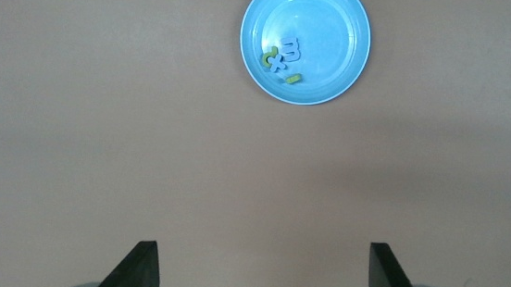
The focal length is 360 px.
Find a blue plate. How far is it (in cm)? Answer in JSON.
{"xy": [305, 32], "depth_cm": 57.0}
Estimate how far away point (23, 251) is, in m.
0.64
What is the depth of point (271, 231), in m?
0.63
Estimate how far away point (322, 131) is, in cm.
59.7
